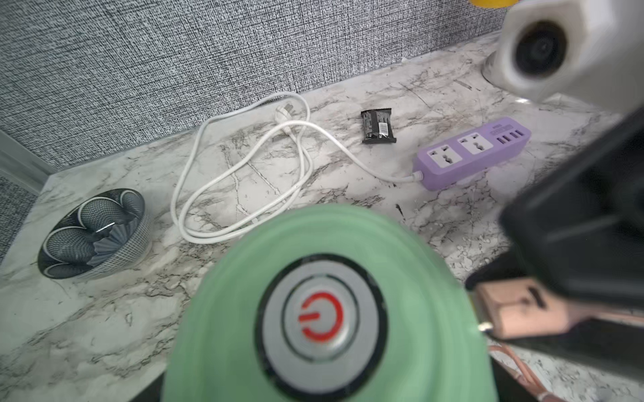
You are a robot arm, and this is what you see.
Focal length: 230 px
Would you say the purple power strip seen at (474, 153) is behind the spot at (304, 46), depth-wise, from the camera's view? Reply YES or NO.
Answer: NO
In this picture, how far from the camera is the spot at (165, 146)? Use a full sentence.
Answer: Along the camera's viewing axis, the spot at (165, 146) is 0.433 m out.
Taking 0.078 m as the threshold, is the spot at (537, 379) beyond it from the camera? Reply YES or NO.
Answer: YES
